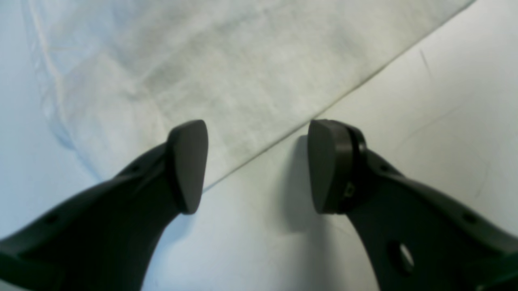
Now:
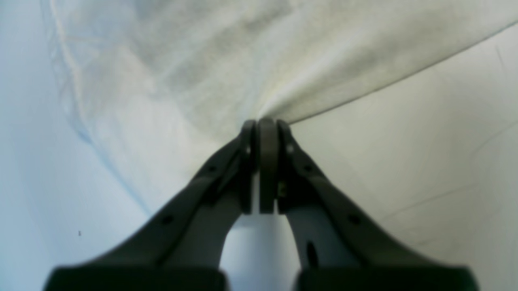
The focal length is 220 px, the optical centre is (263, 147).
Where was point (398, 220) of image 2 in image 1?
hidden
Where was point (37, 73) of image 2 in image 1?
[20, 84]
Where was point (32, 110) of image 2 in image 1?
[13, 118]
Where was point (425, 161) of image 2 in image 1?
hidden
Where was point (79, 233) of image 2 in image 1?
hidden
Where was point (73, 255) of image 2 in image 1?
hidden
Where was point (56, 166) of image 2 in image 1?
[33, 171]
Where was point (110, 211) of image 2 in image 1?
hidden
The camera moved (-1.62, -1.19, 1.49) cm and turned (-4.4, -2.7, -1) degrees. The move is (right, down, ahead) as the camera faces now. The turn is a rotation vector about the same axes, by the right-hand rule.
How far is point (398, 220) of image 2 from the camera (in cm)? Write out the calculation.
Match in image 1: hidden, so can't triangulate
Estimated depth ≈ 10.1 cm
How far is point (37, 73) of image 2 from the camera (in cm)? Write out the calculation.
Match in image 1: (20, 84)
Lens distortion: too large to triangulate
Estimated depth ≈ 16.3 cm
